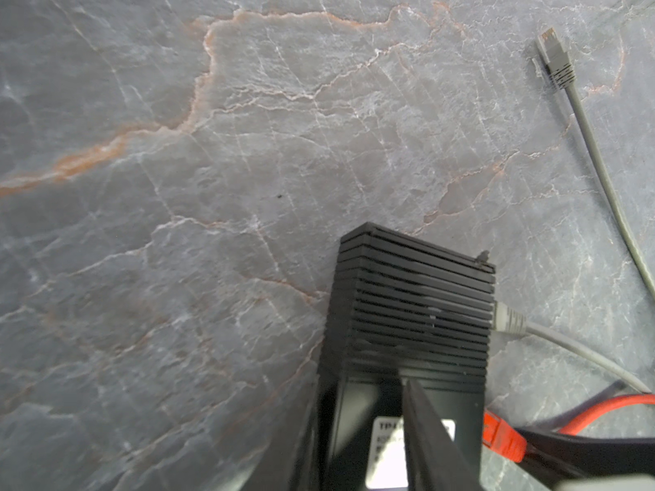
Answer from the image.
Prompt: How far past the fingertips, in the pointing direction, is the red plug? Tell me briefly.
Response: Still 14 millimetres.

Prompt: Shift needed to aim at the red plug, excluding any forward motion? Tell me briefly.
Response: Jog 68 millimetres to the right and 45 millimetres down.

